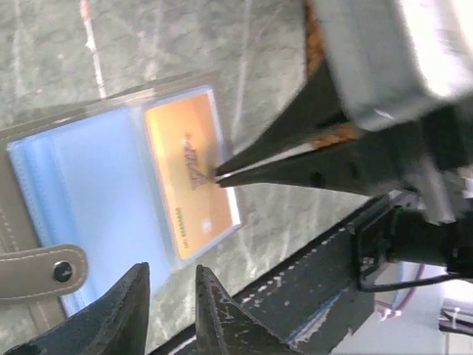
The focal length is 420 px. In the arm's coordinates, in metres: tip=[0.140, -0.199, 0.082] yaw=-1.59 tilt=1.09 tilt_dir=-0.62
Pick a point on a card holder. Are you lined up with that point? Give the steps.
Card holder: at (69, 197)
Spot straight below the gripper: (77, 255)
Gap right in the picture ≈ -0.003 m
Gap up in the picture ≈ 0.026 m
Picture right, in the arm's axes = (cos(yaw), sin(yaw)) = (cos(-1.59), sin(-1.59)) = (-0.019, -1.000)
Picture up, in the arm's axes = (-sin(yaw), cos(yaw)) = (1.000, -0.019)
Move = gap right × picture right + gap up × picture up = -0.003 × (-0.019, -1.000) + 0.026 × (1.000, -0.019) = (0.026, 0.003) m
Target = tip + move = (0.140, -0.199) + (0.026, 0.003) = (0.166, -0.196) m
Length of the move = √(0.026² + 0.003²) = 0.026 m
Lined up (within 0.02 m)? 0.026 ≥ 0.02, so no
